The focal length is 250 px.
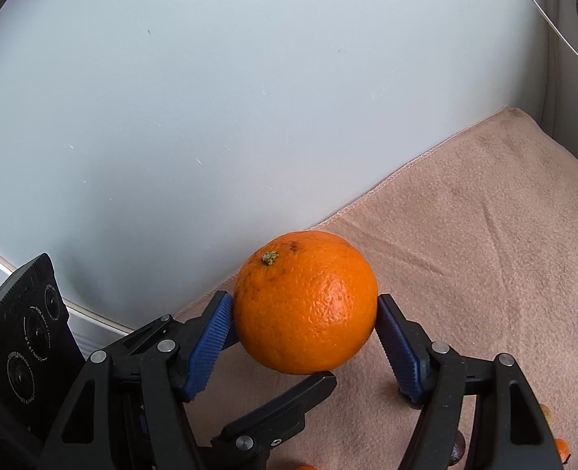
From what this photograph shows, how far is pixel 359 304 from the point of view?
0.310 ft

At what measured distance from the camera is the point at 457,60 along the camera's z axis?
4.76 inches

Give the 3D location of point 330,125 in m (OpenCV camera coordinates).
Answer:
(0.025, -0.066, 0.139)

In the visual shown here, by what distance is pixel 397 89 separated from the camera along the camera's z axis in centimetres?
13.1

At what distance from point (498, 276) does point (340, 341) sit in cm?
11.8

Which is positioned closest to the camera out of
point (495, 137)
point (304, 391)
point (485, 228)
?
point (304, 391)

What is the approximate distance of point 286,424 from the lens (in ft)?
0.258

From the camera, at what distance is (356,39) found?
0.333 feet

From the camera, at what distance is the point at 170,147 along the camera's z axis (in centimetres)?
11.6

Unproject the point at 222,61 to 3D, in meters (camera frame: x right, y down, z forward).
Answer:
(-0.033, -0.082, 0.094)

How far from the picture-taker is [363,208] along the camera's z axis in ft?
0.608

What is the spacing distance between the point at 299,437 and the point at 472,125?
29.3 cm

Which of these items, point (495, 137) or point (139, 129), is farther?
point (495, 137)

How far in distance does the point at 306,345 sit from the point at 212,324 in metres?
0.037

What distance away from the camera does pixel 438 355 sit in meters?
0.066

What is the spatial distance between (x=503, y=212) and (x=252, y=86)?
0.186 m

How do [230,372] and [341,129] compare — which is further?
[230,372]

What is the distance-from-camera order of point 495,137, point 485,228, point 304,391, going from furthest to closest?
1. point 495,137
2. point 485,228
3. point 304,391

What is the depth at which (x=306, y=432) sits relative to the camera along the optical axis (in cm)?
12.0

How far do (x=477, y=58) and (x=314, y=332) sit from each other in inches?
9.25

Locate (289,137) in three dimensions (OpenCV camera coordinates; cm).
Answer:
(0.0, -5.6, 13.7)

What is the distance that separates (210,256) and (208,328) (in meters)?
0.100

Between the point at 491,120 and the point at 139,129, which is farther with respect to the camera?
the point at 491,120
